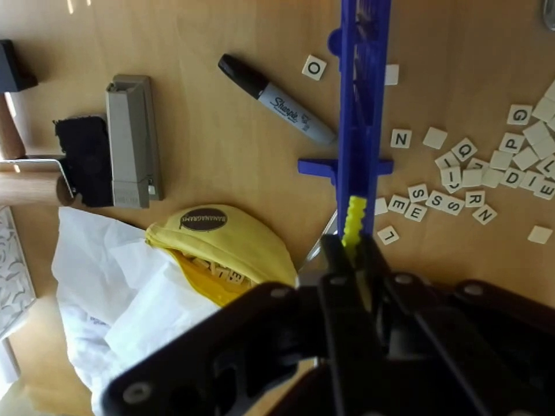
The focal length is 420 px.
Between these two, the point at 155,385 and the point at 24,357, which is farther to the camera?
the point at 24,357

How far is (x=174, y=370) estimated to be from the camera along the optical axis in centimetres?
8.9

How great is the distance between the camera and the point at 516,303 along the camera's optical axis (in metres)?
0.11

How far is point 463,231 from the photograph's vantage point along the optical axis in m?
0.47

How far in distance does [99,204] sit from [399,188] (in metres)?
0.33

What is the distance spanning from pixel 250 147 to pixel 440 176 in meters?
0.20

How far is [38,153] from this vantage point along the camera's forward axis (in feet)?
1.57

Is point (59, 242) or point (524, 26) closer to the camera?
point (524, 26)

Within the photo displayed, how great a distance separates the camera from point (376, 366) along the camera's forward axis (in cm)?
8.4

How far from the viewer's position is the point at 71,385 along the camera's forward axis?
26.59 inches

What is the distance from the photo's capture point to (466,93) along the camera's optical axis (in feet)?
1.33

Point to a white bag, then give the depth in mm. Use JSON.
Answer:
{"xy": [108, 271], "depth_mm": 526}

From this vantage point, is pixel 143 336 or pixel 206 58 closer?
pixel 206 58

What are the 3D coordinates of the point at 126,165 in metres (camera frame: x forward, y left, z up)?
(0.421, 0.150, 0.042)

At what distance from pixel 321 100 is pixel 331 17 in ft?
0.25

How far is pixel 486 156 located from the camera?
16.98 inches

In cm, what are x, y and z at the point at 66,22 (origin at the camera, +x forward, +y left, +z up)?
(41.5, 20.7, 18.2)

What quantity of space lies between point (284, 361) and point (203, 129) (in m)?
0.36
